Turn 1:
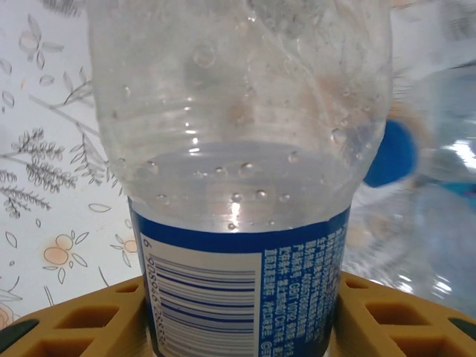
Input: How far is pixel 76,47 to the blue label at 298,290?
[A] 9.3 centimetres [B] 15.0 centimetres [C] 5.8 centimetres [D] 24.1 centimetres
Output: B
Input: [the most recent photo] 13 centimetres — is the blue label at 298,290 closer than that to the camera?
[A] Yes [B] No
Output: A
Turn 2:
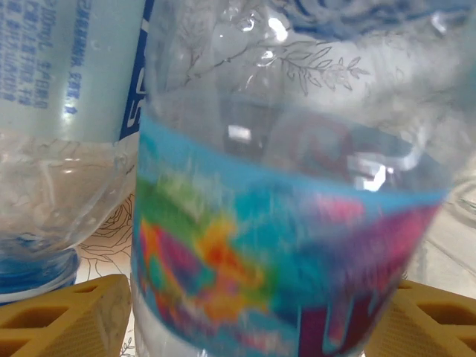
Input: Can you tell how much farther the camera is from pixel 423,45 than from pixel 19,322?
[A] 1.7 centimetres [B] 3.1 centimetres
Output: B
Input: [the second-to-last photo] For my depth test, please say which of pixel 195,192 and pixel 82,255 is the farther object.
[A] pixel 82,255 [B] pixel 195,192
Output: A
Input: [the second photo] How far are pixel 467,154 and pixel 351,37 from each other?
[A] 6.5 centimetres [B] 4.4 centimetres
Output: A
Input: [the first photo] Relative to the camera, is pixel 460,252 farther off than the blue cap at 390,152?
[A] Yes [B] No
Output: A
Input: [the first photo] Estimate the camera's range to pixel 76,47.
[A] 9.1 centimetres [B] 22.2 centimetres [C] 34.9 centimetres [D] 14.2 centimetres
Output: D
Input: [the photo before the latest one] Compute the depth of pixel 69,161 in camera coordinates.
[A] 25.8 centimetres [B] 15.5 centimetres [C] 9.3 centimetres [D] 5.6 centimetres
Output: B
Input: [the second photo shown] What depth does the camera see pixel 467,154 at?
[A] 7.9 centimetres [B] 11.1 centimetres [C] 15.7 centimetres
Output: B
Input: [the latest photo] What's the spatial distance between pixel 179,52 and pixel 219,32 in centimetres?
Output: 1.5 centimetres
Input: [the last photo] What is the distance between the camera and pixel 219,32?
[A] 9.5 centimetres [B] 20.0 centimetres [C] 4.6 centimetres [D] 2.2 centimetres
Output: A
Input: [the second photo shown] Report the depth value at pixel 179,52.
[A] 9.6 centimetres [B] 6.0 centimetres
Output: A
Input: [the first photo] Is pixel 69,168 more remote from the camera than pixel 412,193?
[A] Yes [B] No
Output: B
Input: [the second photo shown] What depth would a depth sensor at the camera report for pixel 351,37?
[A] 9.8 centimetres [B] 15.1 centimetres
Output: A
